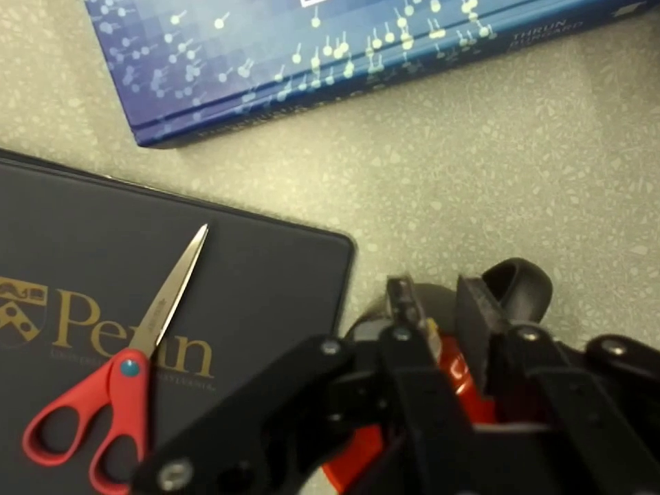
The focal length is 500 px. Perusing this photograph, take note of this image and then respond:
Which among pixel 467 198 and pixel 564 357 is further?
pixel 467 198

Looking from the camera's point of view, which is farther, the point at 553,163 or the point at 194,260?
the point at 194,260

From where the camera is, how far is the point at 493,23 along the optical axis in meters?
0.197

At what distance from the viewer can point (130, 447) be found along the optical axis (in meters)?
0.295

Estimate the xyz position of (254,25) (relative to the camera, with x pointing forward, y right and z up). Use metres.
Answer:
(0.210, -0.031, 0.092)

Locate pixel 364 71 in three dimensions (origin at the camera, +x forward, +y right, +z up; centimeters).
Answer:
(20.9, 1.4, 7.3)

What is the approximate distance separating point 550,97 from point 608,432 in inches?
7.42

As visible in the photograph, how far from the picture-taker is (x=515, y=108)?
23.7 centimetres

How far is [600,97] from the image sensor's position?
0.230m

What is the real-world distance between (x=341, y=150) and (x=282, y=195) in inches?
1.53

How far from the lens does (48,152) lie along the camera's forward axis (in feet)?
0.908

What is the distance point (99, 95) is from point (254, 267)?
0.393 feet

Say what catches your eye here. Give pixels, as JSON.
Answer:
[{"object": "pen", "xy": [433, 337]}]

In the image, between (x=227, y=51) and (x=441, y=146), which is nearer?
(x=227, y=51)

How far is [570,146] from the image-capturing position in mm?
237

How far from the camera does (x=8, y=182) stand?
0.837 ft

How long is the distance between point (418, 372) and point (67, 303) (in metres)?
0.231

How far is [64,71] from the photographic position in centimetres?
26.4
